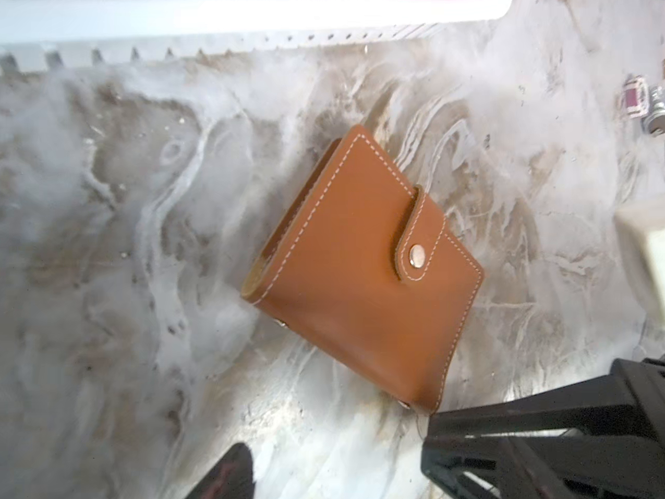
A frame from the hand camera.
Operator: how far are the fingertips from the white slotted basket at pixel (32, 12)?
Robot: Approx. 0.117 m.
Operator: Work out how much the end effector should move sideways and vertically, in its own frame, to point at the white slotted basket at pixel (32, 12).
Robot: 0.063 m left / 0.097 m up.
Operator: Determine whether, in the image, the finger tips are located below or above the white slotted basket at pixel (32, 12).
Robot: Below.
